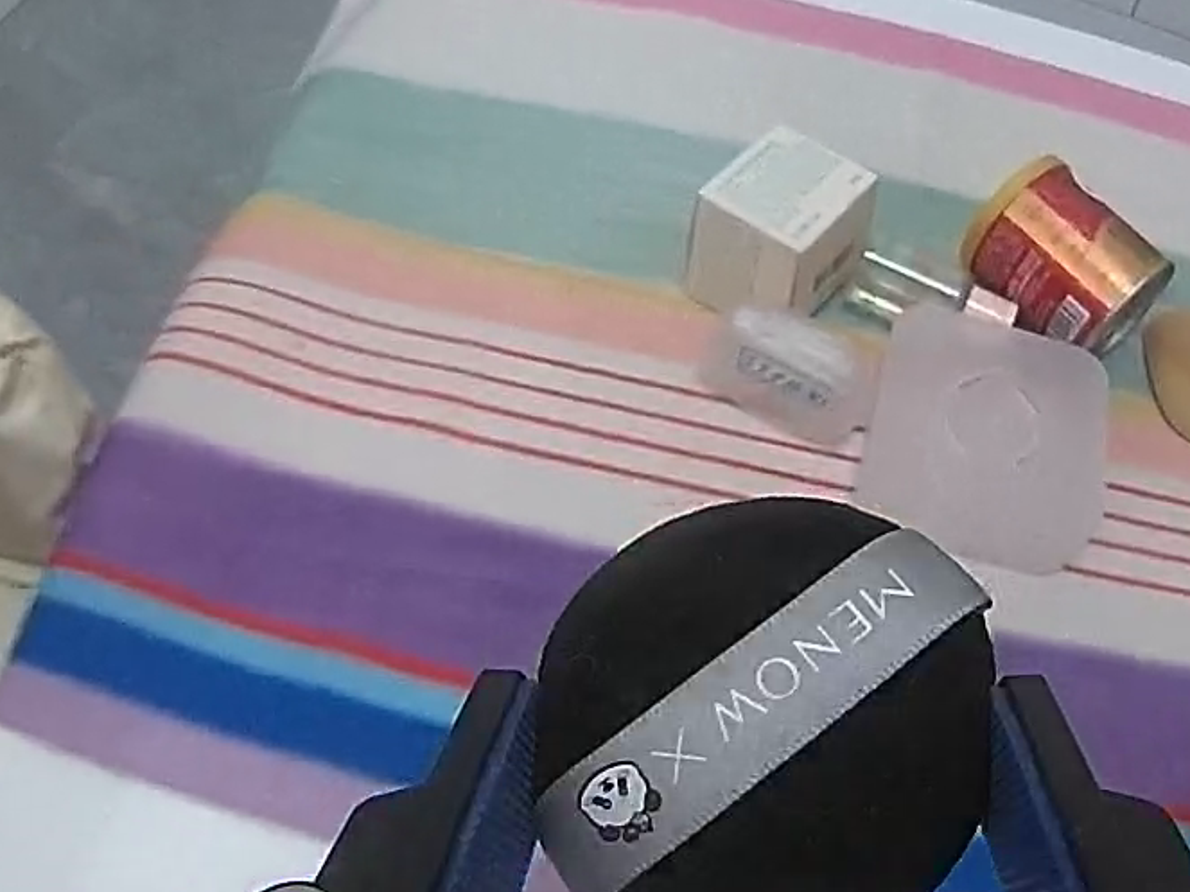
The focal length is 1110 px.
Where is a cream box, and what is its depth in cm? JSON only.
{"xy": [779, 243], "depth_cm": 35.4}
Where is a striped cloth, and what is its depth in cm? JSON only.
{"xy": [401, 539], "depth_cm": 33.2}
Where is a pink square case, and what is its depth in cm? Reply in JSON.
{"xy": [984, 456], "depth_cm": 35.1}
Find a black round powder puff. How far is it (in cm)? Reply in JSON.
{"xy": [761, 738], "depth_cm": 11.2}
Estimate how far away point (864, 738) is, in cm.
11.3
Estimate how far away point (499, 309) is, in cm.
38.6
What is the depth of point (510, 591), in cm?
32.8
